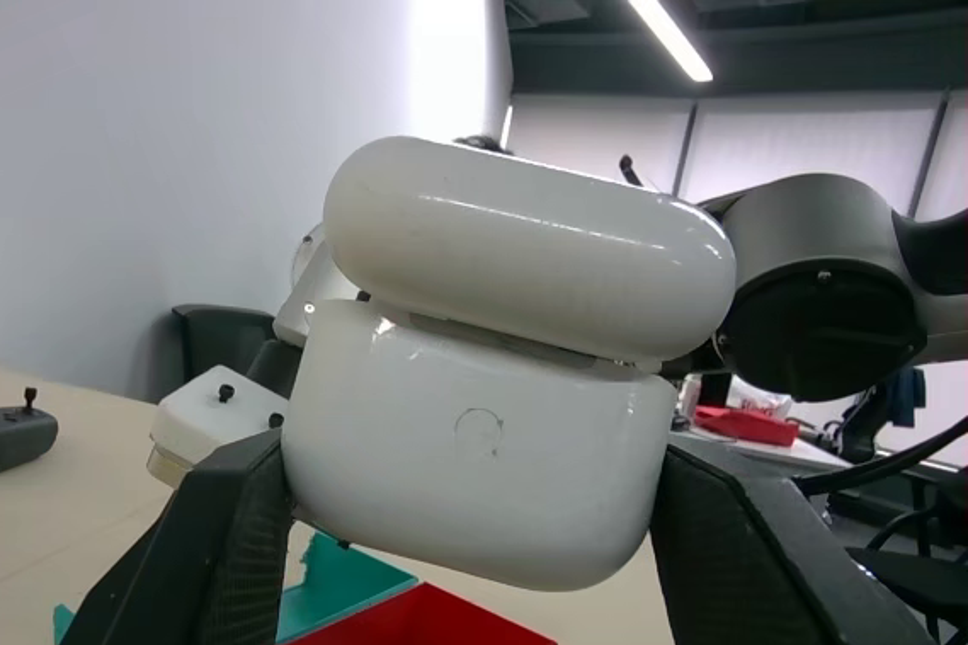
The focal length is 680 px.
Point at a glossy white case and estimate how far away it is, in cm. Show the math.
Position in the image: (455, 446)
Edges: (291, 404), (652, 496)
Size in pixels = sqrt((652 - 291)^2 + (496 - 404)^2) = 373 px
Physical size: about 4.9 cm
Depth = focal length * physical size / size in pixels = 680 * 4.9 / 373 = 8.9 cm
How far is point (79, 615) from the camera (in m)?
0.064
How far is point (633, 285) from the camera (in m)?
0.079
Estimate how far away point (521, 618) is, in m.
0.451
